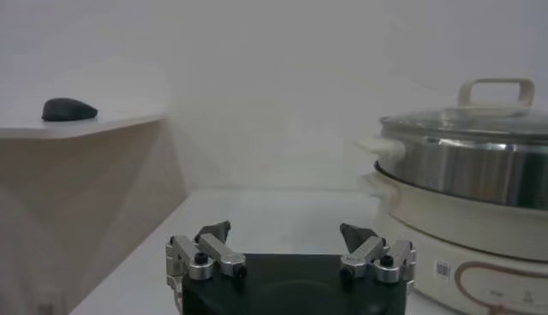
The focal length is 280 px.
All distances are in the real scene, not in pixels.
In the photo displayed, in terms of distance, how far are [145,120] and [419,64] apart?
26.25 inches

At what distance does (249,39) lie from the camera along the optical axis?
68.5 cm

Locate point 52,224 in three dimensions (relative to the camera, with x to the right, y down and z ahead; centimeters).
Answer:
(-67.1, 19.9, 83.9)

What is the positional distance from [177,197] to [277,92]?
40.5 centimetres

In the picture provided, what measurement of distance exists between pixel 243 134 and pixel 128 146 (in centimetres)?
31.8

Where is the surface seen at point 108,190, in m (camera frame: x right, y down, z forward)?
(-0.479, 0.091, 0.801)

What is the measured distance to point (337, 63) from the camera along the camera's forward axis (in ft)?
2.27

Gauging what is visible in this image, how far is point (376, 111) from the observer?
71.6cm

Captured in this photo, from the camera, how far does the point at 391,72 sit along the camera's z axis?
2.267ft

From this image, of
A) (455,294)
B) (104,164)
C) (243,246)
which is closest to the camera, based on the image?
(455,294)

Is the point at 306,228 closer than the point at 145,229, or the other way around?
the point at 306,228

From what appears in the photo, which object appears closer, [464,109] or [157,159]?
[464,109]

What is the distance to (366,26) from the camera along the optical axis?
66.9cm

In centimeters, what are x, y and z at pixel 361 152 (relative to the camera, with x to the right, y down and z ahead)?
(22.7, -1.5, 74.2)

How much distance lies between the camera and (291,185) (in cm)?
77.1

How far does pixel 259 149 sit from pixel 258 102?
0.12 metres

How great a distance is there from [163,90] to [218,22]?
22.0 centimetres

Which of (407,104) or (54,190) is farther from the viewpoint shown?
(54,190)

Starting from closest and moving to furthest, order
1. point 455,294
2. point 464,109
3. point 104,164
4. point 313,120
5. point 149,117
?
1. point 455,294
2. point 464,109
3. point 149,117
4. point 313,120
5. point 104,164

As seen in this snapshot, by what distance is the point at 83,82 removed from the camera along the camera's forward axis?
725 mm

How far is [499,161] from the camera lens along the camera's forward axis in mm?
279

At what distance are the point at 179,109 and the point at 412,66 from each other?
596 mm

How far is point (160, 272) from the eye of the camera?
1.403ft
